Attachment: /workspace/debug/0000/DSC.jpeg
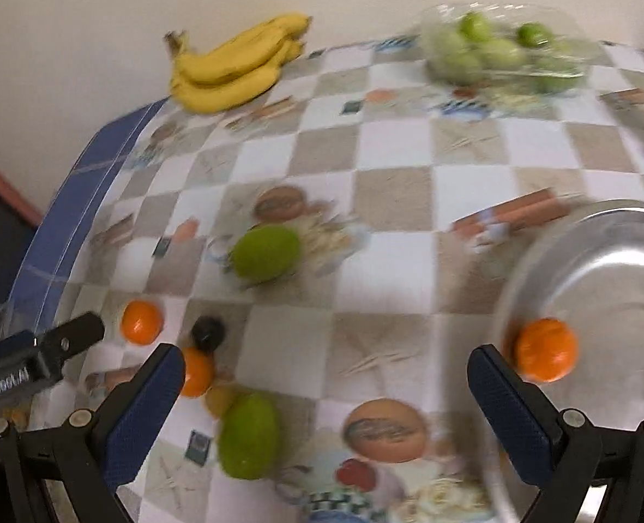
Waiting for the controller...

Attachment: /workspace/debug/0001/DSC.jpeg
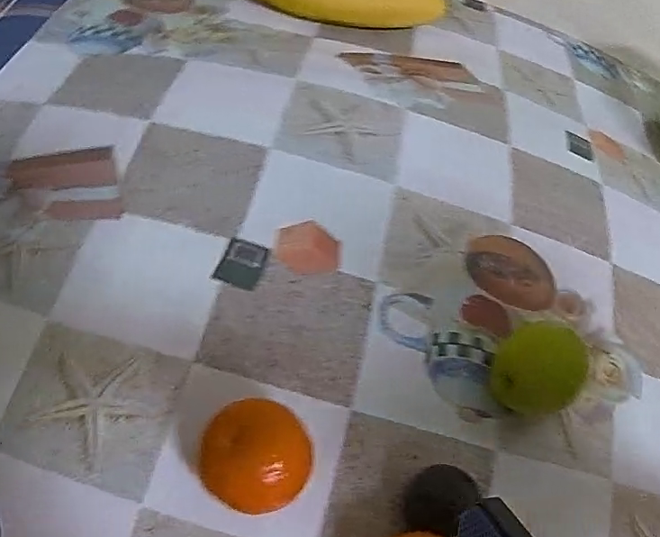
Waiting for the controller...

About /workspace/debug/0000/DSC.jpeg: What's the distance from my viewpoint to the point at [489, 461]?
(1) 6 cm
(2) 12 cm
2
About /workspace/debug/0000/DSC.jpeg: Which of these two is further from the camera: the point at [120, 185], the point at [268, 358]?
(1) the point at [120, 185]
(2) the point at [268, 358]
1
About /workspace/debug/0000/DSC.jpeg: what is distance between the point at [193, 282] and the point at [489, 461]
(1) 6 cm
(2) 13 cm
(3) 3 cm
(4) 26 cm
4
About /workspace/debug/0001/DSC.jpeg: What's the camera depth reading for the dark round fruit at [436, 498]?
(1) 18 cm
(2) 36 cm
1
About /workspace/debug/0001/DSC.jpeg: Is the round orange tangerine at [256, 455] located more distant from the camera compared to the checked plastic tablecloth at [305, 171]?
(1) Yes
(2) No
2
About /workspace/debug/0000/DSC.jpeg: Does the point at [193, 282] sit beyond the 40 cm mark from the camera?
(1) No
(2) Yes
1
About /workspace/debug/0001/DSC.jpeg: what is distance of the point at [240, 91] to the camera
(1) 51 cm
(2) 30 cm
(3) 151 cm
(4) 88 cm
2
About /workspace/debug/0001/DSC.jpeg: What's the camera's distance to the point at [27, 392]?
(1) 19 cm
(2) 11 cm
1
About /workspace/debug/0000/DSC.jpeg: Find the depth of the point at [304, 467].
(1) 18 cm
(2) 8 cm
1
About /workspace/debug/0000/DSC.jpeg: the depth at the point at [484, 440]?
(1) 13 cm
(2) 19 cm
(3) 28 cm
1
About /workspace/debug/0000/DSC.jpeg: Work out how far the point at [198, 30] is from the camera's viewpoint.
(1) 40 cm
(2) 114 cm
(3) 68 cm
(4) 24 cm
1
